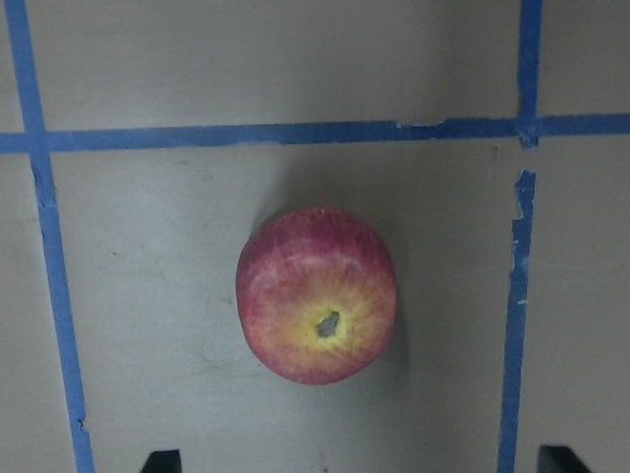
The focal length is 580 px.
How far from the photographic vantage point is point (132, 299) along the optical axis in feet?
1.005

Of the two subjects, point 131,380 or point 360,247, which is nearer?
point 360,247

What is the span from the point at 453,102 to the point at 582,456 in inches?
8.48

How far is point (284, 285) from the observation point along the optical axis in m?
0.235

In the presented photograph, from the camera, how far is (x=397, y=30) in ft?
0.899

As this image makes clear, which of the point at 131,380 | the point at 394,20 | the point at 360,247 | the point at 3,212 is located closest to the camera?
the point at 360,247

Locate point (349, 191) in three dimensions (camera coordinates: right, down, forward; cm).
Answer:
(1.7, -2.3, 29.3)

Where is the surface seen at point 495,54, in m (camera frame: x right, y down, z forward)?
(0.085, -0.086, 0.277)

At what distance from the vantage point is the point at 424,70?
0.913 feet

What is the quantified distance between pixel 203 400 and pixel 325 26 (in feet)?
0.676

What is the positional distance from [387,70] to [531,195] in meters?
0.095

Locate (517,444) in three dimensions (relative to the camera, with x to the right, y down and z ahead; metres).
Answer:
(0.115, 0.119, 0.329)

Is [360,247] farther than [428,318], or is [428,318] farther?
[428,318]

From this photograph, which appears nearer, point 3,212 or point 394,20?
point 394,20

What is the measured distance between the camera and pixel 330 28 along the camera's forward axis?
0.274 m

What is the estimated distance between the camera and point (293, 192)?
0.293 metres

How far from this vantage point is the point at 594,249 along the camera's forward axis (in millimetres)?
300

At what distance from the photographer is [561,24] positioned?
10.77 inches

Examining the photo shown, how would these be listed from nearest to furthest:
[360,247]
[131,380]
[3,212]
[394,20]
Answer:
[360,247] → [394,20] → [3,212] → [131,380]

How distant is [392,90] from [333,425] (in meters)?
0.184

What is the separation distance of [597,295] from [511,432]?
9.0cm

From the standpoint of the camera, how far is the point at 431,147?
0.287 meters

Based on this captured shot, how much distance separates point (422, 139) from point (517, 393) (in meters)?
0.151
